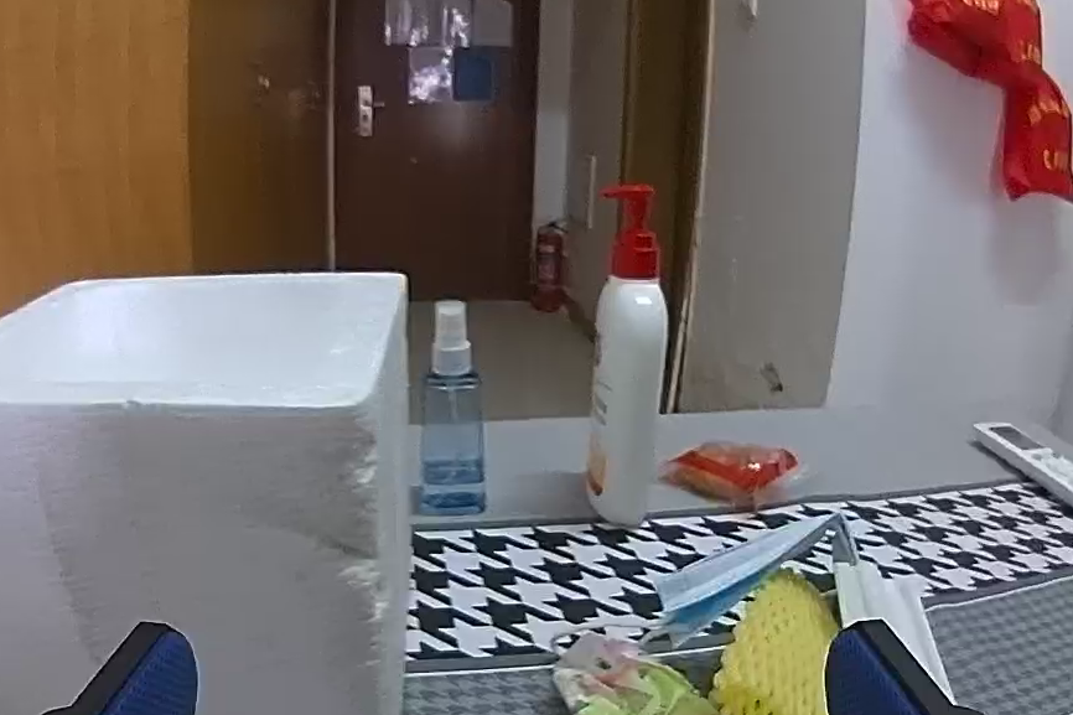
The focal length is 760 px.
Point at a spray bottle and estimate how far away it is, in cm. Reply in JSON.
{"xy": [630, 361], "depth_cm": 42.6}
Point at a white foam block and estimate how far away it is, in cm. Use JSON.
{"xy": [190, 456], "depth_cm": 20.2}
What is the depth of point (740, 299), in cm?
191.7
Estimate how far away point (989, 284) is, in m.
1.449
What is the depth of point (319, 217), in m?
3.370
